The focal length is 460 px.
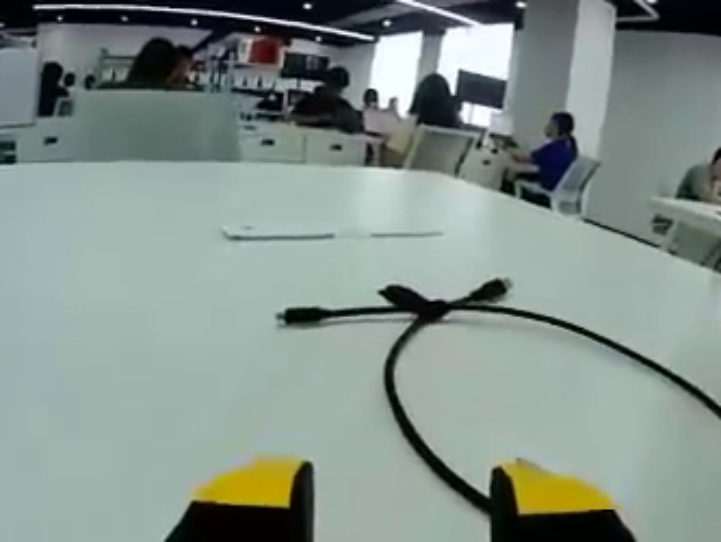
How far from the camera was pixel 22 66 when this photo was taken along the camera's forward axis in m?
1.66

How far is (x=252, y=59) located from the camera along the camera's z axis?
5612 millimetres

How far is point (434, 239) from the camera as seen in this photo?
1.967 feet

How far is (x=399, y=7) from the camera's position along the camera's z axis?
5.61 m

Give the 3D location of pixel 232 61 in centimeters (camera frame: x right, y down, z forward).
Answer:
(-175.1, -275.8, 549.4)

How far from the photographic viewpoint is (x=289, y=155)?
248.9 cm

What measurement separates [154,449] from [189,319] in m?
0.14

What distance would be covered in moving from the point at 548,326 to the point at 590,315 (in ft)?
0.23

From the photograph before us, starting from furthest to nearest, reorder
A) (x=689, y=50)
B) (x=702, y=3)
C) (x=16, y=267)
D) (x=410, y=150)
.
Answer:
(x=689, y=50)
(x=702, y=3)
(x=410, y=150)
(x=16, y=267)

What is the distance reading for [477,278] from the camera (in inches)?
18.54

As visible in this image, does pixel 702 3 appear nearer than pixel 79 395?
No

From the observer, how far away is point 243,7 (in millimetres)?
5702

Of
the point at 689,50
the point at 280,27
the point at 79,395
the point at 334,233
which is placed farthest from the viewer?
the point at 280,27

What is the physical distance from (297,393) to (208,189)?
0.54 metres

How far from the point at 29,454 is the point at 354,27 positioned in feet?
22.69

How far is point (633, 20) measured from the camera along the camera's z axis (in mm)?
4157

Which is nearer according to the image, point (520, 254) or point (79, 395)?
point (79, 395)

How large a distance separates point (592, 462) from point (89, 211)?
0.60 meters

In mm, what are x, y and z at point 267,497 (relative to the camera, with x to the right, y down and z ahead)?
(-20, 48, 87)

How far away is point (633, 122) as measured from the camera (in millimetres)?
4619

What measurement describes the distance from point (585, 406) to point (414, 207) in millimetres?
550

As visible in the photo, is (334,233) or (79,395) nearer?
(79,395)

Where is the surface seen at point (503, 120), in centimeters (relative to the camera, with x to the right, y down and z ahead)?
(127.3, -134.2, 379.3)
